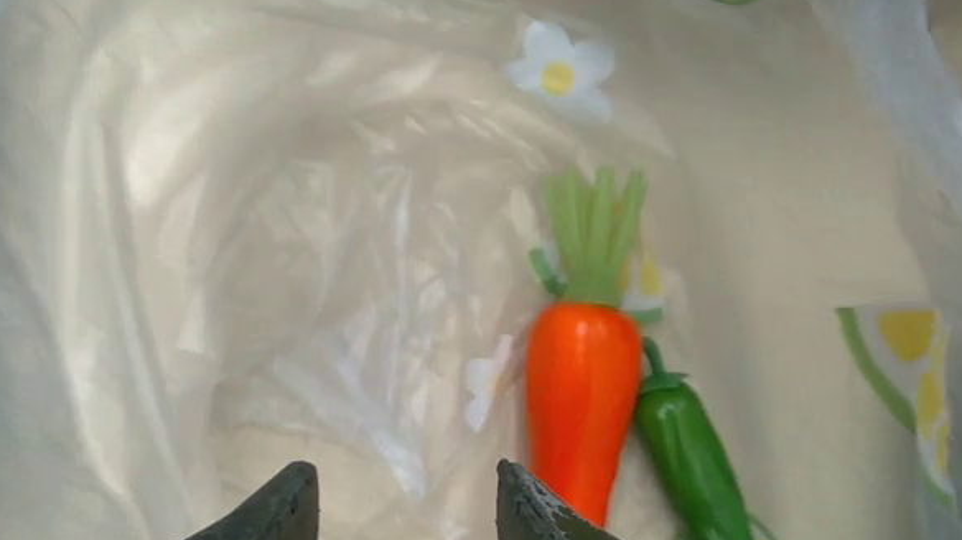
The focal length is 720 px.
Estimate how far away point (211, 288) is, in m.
0.291
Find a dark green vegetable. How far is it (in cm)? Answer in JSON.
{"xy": [677, 433], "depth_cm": 28.9}
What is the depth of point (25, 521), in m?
0.288
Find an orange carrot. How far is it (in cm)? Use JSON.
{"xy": [585, 338], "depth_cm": 27.0}
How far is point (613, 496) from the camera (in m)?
0.302
